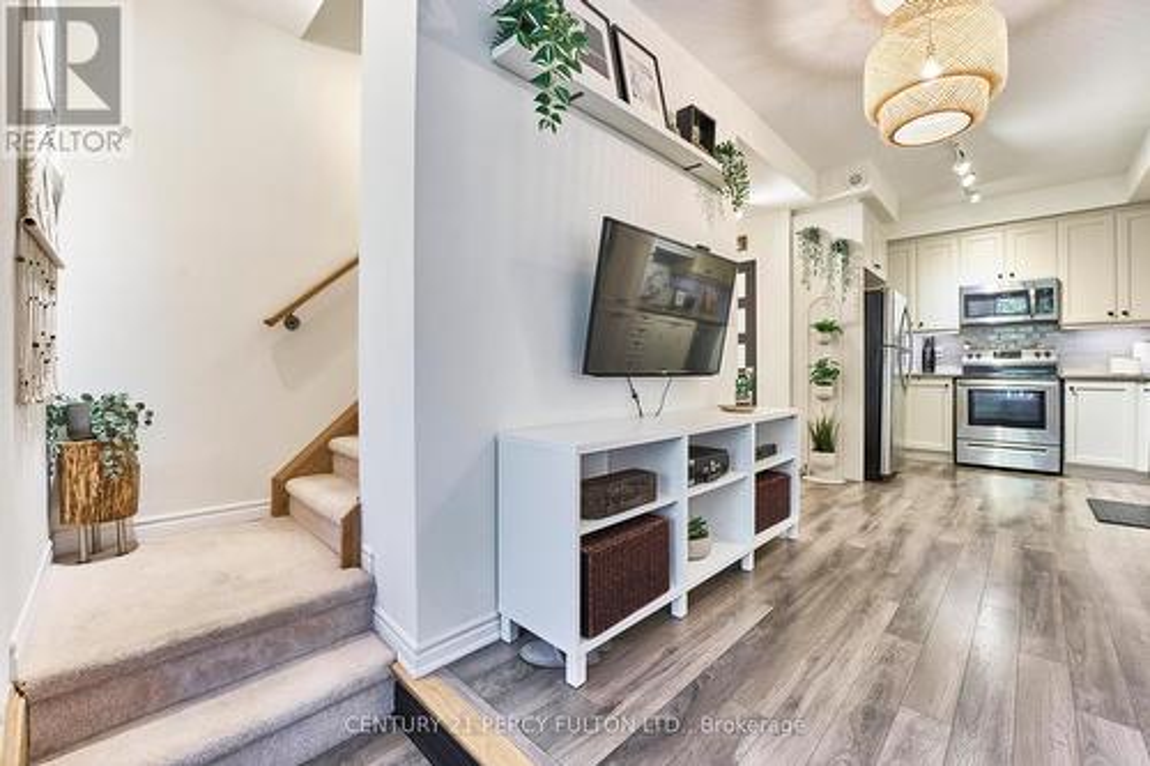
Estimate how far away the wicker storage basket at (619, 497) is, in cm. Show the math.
Opposite edges: (580, 501), (658, 483)
Real size ≈ 27.5 cm
Apparent size = √((658 − 580)² + (501 − 483)²) = 80 px
Focal length ≈ 490 px
Depth = focal length × real size / apparent size = 490 × 27.5 / 80 = 168.4 cm
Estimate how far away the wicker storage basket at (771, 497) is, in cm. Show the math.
Opposite edges: (770, 469), (770, 528)
Real size ≈ 30.8 cm
Apparent size = 528 − 469 = 59 px
Depth = focal length × real size / apparent size = 490 × 30.8 / 59 = 255.8 cm
